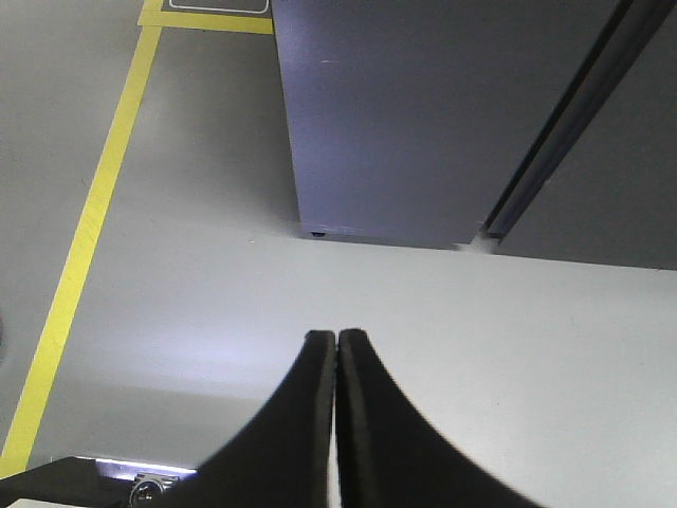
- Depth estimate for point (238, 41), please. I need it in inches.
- about 52.9in
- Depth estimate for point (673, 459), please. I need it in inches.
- about 37.2in
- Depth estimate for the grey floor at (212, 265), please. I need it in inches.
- about 44.0in
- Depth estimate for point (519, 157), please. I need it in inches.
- about 31.3in
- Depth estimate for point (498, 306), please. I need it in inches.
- about 41.8in
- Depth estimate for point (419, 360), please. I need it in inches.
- about 40.4in
